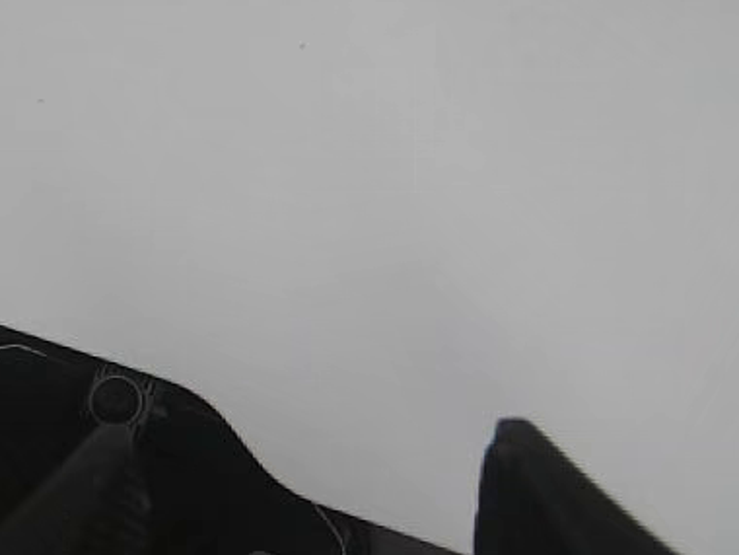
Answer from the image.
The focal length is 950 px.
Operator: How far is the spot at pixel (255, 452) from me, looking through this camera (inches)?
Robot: 13.8 in
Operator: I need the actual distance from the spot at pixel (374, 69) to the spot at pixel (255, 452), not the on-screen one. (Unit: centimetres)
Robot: 14.9 cm
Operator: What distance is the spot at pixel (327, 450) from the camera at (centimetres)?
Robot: 34.8 cm
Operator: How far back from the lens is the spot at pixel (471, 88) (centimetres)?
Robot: 35.4 cm
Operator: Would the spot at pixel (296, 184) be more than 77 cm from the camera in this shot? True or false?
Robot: false
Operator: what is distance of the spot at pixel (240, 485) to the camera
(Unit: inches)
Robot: 37.1 in
